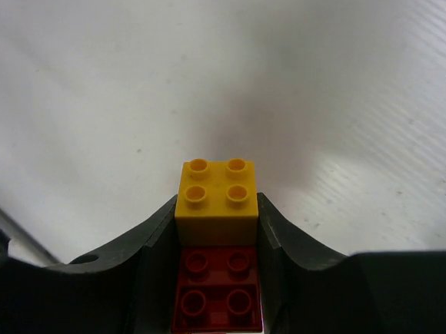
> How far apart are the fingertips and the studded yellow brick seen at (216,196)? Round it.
0.02 m
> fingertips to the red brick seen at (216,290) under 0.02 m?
no
